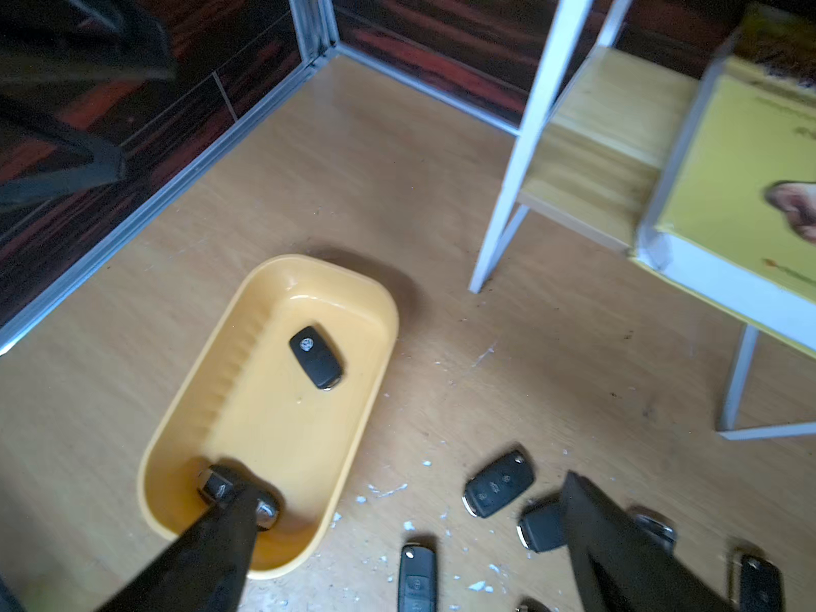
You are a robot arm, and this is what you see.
Is the strip of image to the left of the storage box at <224, 381> wider than the strip to its right?
no

To move the storage box at <224, 381> to the centre of the picture, should it be slid left or right?
right

From the wrist camera's view, on which side of the gripper, right or left, could another object sit without sharing the car key at <317, 356>'s side?
right

